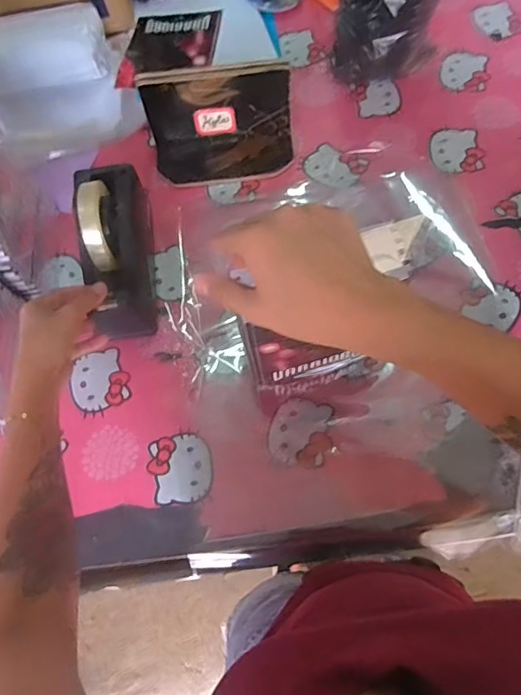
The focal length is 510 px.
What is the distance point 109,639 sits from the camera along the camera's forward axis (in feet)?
4.415

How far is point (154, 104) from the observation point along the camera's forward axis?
0.690 m

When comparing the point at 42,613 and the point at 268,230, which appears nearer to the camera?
the point at 268,230

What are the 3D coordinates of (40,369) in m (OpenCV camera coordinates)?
(-0.205, 0.020, 0.476)

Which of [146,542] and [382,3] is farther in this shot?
[382,3]

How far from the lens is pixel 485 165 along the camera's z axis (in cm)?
72.1

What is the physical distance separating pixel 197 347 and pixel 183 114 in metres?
0.330

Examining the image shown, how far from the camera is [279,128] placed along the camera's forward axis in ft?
2.434

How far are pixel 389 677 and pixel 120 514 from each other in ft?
1.257

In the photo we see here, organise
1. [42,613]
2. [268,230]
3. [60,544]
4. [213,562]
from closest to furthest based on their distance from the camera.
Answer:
[268,230]
[42,613]
[60,544]
[213,562]

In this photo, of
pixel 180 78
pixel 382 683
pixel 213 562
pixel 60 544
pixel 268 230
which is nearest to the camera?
pixel 382 683

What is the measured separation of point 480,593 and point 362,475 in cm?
98.7

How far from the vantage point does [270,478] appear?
60.7cm

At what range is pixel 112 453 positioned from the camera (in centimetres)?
60.3

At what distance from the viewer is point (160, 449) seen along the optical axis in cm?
60.1

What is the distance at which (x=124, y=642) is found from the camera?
1.344m

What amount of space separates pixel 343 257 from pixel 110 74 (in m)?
0.678

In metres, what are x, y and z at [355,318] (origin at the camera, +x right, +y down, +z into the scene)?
(0.058, -0.018, 0.311)

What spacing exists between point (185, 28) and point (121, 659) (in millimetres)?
1444

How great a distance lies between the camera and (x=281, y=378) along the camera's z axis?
600 millimetres

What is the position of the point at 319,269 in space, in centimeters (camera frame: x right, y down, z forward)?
(3.5, -4.6, 30.5)

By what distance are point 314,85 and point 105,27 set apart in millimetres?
355

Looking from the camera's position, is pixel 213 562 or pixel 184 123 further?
pixel 184 123
